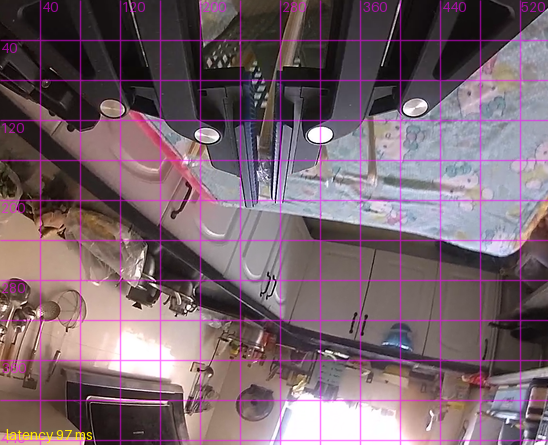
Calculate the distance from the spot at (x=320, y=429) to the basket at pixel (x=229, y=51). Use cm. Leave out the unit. 237.4
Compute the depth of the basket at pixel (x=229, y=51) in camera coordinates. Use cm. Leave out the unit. 26.4
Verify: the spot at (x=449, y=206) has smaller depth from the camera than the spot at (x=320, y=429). Yes.
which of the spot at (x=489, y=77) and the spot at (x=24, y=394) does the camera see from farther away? spot at (x=24, y=394)
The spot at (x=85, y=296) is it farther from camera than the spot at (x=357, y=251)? No.
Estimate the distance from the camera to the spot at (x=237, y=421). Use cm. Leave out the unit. 198.7
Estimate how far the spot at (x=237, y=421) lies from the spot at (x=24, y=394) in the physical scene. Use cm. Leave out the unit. 169.4
